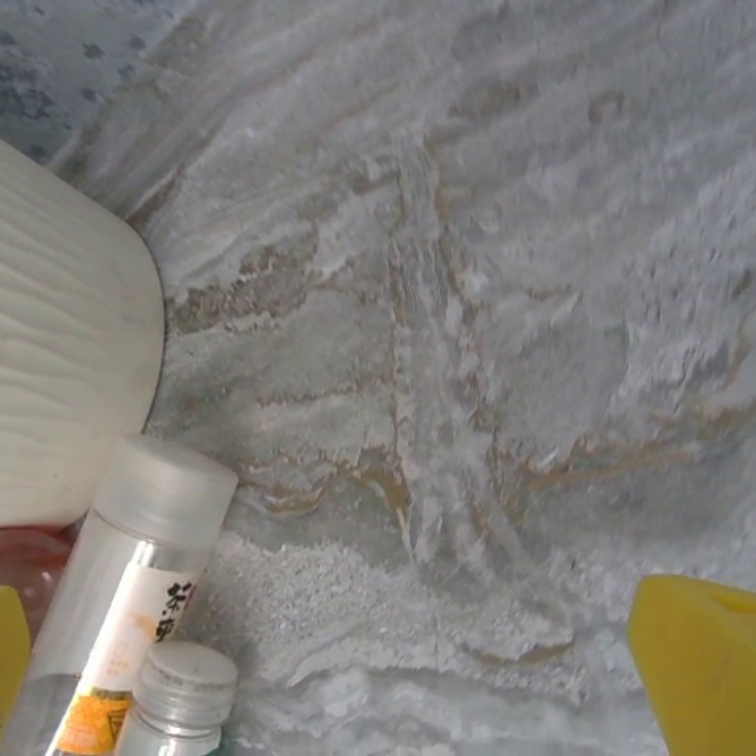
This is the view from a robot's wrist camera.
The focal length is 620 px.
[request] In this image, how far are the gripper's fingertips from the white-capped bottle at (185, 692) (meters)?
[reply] It's 0.178 meters.
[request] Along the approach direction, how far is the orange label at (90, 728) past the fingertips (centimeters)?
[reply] 9.8 centimeters ahead.
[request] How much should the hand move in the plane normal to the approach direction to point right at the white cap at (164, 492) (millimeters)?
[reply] Aligning the claw with the white cap at (164, 492) in the gripper's own frame takes 67 millimeters left and 83 millimeters down.
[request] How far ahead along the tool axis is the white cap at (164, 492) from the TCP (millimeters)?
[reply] About 147 millimeters along the axis.
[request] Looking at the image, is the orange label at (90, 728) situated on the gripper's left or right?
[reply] Left.
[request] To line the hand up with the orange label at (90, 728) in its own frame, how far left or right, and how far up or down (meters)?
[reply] The gripper should go 0.097 meters left and 0.168 meters down.
